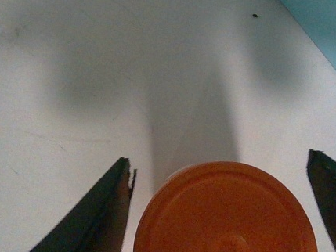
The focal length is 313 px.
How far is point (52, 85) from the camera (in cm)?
16.0
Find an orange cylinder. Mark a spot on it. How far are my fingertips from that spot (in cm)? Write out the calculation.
Where the fingertips would meet: at (204, 161), depth: about 10.0 cm
Orange cylinder: at (226, 224), depth: about 7.6 cm
Ahead = object depth - fingertip depth = 7.6 - 10.0 = -2.4 cm
Right of the fingertips: about 0.3 cm
Down from the fingertips: about 1.0 cm
Distance = sqrt(ahead^2 + right^2 + down^2) = sqrt((-2.4)^2 + 0.3^2 + 1.0^2) = 2.6 cm
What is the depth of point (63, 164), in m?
0.151
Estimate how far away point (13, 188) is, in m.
0.147
